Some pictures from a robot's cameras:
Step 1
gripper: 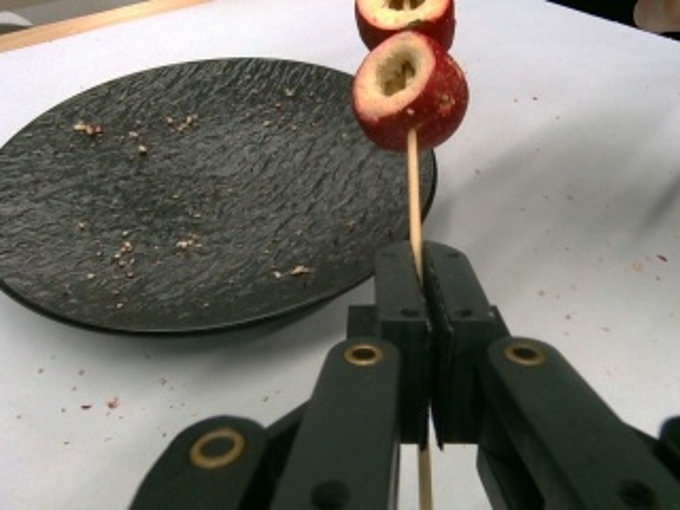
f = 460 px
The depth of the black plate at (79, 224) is 20.4 cm.
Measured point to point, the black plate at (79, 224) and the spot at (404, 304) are 17.5 cm apart.
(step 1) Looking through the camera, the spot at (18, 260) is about 18.2 cm away.
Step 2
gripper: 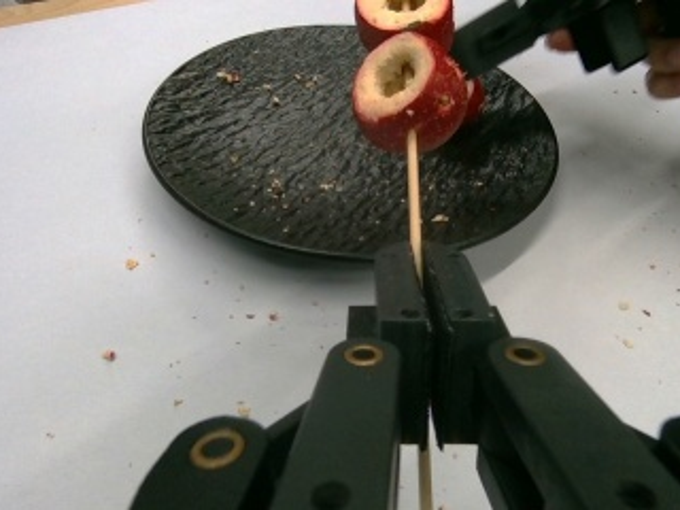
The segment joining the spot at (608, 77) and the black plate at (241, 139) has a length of 27.5 cm.
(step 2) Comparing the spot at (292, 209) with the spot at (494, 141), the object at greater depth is the spot at (494, 141).
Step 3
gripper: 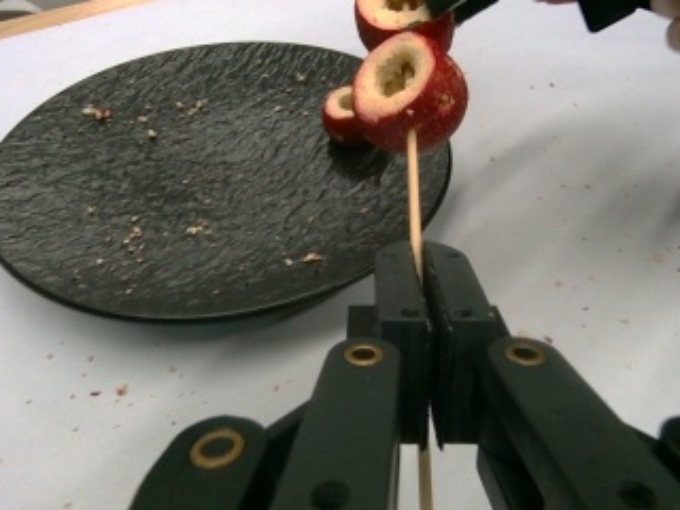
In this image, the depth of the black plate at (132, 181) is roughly 21.7 cm.
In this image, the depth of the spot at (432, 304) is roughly 8.7 cm.
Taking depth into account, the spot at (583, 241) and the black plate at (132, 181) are 21.0 cm apart.
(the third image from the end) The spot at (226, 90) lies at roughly 28.1 cm from the camera.
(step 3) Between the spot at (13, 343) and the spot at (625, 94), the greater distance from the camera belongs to the spot at (625, 94).
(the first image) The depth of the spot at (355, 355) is 7.3 cm.
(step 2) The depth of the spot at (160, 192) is 22.5 cm.
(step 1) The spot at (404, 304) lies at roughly 8.2 cm from the camera.
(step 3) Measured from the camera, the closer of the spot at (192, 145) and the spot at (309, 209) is the spot at (309, 209).
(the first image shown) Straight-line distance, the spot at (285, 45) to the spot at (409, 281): 32.6 cm.
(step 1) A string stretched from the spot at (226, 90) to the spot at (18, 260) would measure 15.2 cm.
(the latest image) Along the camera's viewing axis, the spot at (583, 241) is 20.5 cm out.
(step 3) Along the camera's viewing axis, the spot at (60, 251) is 17.9 cm out.
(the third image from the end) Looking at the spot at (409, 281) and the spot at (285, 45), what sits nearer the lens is the spot at (409, 281).
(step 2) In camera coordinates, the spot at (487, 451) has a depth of 7.3 cm.
